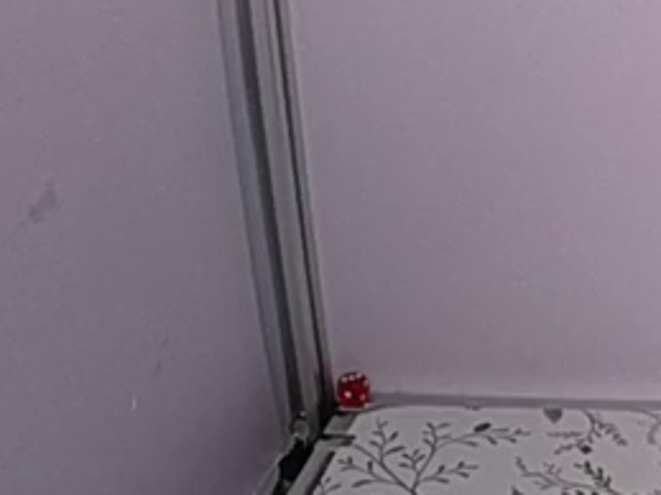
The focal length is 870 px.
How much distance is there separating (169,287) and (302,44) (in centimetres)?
16.9

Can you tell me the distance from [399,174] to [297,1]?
119 millimetres

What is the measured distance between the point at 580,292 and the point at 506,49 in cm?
14.8

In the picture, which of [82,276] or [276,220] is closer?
[82,276]

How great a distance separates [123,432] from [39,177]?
126 millimetres

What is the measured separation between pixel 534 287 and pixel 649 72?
0.143 m

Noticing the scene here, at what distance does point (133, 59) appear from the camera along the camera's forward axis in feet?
1.318

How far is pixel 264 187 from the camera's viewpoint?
51.8 centimetres

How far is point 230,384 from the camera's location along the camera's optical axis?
0.496 metres

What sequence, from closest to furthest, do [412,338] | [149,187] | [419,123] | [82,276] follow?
[82,276] < [149,187] < [419,123] < [412,338]

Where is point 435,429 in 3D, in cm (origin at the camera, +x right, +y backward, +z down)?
(5.8, -47.5, 10.2)

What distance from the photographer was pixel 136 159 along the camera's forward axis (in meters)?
0.404

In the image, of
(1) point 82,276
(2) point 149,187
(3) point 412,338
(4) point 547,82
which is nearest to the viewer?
(1) point 82,276

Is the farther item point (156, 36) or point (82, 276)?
point (156, 36)

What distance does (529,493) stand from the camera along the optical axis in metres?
0.403

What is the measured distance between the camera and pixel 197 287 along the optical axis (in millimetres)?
460

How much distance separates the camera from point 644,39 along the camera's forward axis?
44.2 centimetres

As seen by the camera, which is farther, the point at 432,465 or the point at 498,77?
the point at 498,77

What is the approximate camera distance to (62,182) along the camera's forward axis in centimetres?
35.1

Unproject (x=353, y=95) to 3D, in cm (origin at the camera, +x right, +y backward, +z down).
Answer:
(1.3, -50.4, -8.9)

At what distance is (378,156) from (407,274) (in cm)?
7.4

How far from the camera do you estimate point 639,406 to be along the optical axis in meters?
0.467

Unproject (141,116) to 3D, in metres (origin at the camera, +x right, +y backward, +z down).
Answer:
(-0.090, -0.408, -0.063)
